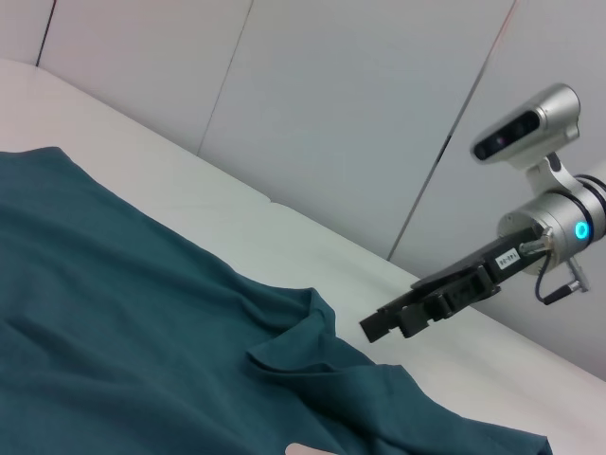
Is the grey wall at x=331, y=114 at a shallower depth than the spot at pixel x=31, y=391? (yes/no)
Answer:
no
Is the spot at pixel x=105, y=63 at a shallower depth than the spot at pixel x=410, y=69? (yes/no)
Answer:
no
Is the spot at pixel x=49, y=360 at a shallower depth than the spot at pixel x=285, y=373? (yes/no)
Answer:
yes
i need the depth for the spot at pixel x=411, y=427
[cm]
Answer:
about 41.0 cm
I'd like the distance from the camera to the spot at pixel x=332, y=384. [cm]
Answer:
about 39.3 cm
